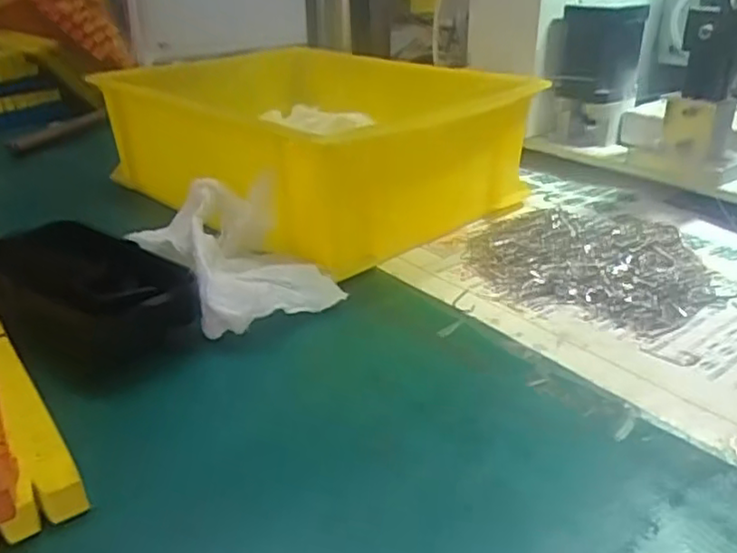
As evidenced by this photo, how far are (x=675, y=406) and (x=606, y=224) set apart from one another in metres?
0.15

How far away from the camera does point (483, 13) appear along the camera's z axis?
0.62 metres

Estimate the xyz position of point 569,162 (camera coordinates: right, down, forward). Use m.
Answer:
(0.135, -0.077, 0.441)

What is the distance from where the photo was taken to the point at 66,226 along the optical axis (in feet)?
1.02

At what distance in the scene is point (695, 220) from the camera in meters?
0.38

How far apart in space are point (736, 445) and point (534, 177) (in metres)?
0.27

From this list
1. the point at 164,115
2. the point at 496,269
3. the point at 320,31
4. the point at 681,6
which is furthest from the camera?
the point at 320,31

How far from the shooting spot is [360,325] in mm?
279

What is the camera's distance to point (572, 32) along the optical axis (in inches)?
17.59

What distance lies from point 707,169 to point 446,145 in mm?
166

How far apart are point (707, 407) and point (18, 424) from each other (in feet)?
0.75

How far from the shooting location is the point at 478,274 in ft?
1.05

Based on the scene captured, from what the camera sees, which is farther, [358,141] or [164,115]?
[164,115]

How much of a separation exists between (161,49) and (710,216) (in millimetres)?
677

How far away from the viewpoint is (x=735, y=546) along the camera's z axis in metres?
0.18

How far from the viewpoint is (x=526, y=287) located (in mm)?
301

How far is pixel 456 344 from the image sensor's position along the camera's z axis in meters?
0.27

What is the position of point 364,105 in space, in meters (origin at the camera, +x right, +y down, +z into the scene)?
(-0.003, -0.131, 0.502)

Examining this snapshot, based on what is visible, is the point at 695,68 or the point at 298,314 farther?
the point at 695,68

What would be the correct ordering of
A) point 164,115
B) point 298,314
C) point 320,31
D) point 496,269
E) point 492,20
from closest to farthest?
point 298,314
point 496,269
point 164,115
point 320,31
point 492,20

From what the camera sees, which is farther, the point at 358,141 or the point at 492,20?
the point at 492,20

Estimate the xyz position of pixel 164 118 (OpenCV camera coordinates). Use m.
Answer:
(-0.112, -0.086, 0.358)

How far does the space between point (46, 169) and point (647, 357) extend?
0.50m
